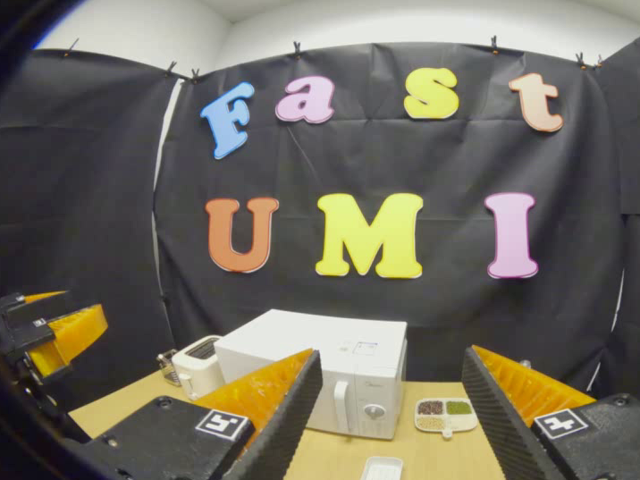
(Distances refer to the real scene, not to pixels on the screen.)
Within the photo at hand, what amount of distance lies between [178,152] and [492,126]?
1.213 meters

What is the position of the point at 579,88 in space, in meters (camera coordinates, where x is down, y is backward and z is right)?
(-0.694, -0.593, 0.939)

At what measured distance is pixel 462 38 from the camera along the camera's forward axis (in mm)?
780

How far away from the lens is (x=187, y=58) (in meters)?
1.085

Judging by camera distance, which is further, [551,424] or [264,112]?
[264,112]

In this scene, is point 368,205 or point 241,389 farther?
point 368,205

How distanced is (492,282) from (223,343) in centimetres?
79.8

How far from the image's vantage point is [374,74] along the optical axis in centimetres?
88.9

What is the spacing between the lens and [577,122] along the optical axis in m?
0.619

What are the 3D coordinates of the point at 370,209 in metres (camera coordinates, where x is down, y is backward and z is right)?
(-0.115, -0.937, 0.166)

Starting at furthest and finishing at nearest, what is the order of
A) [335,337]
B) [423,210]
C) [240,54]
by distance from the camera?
[240,54] > [423,210] > [335,337]

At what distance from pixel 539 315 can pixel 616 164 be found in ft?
2.355

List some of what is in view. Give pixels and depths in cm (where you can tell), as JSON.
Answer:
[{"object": "white toaster", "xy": [196, 366], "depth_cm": 62.5}, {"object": "white microwave oven", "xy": [326, 373]}]

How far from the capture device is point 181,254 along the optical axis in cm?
109.3

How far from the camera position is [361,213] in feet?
3.112

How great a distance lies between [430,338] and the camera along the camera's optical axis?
847mm

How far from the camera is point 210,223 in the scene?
108.0 cm

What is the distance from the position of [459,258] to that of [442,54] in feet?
2.877
